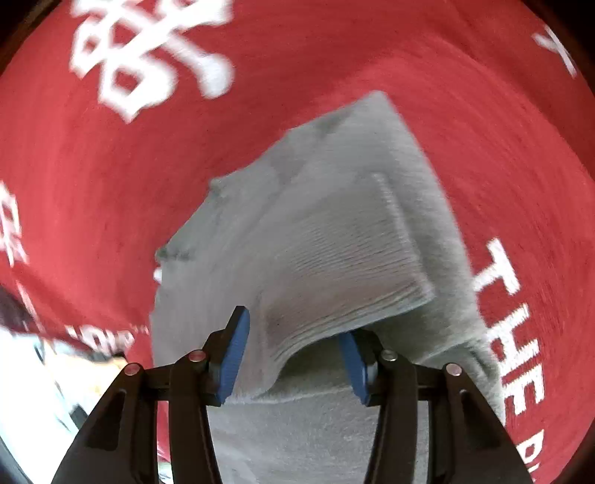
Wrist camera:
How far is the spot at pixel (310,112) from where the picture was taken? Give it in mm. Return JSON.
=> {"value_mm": 220}
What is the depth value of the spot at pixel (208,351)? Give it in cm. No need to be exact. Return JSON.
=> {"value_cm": 8}
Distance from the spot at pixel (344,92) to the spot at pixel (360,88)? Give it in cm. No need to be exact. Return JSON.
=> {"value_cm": 2}
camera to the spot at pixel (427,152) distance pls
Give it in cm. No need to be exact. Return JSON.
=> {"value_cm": 14}
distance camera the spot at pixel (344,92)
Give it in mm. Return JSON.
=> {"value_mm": 193}
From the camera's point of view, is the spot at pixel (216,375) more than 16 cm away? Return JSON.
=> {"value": false}
